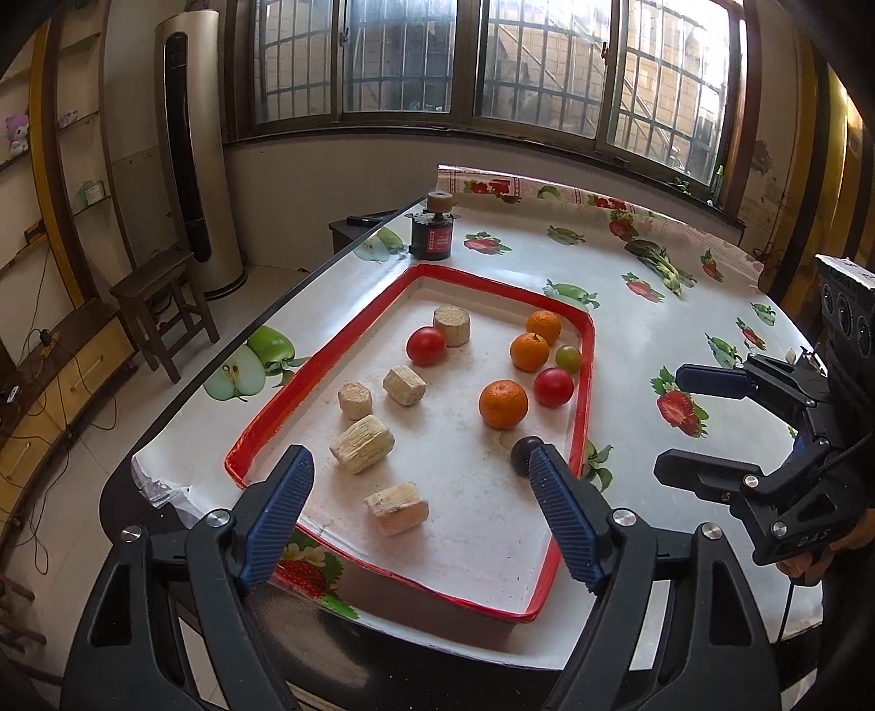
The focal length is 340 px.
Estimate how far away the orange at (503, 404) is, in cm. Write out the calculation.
Physical span ≈ 3.6 cm
Edges: (503, 379), (503, 429)
Span in the image = 429 − 379 = 50 px
Distance = focal length × physical span ÷ span in the image = 340 × 3.6 ÷ 50 = 24.5 cm
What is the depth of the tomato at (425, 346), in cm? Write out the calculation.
Physical span ≈ 3.3 cm
Edges: (406, 350), (445, 342)
Span in the image = √((445 − 406)² + (350 − 342)²) = 40 px
Distance = focal length × physical span ÷ span in the image = 340 × 3.3 ÷ 40 = 28.1 cm
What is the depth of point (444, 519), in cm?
19.2
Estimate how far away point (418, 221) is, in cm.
42.6
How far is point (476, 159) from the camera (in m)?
1.258
